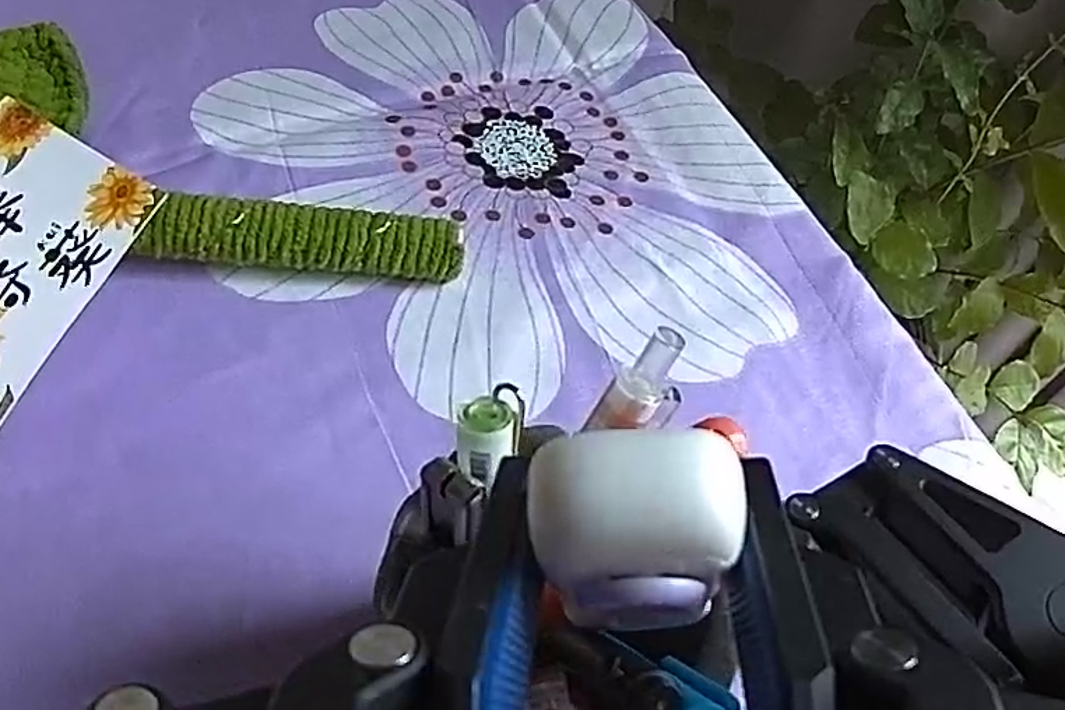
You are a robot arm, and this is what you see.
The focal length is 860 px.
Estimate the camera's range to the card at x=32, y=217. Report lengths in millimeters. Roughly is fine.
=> 236
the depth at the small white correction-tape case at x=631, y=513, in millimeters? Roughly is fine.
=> 94
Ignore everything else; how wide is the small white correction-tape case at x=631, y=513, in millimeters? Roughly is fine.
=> 25
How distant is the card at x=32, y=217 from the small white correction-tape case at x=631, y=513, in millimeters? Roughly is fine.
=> 255
